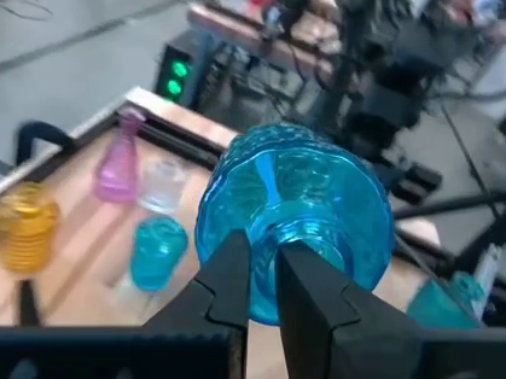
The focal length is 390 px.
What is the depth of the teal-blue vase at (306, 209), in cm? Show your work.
True size ≈ 5.8 cm
Endpoints: (197, 250), (379, 183)
Apparent size = √((379 − 197)² + (250 − 183)²) = 194 px
Depth = focal length × true size ÷ apparent size = 390 × 5.8 ÷ 194 = 11.7 cm
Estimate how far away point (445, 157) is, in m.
3.540
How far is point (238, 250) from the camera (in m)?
0.090
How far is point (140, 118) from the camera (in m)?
0.593
